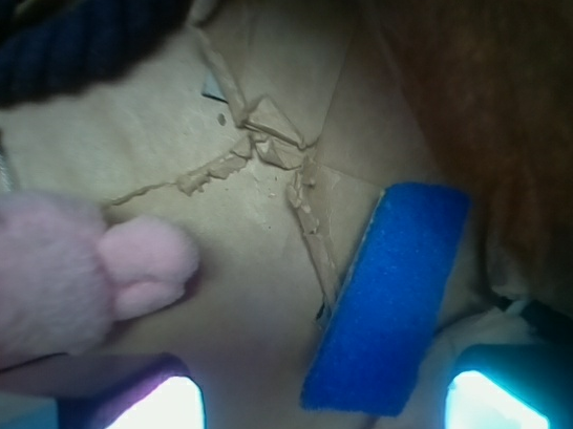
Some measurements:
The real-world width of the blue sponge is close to 0.03 m.
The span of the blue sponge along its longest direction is 0.07 m.
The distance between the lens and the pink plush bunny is 0.07 m.
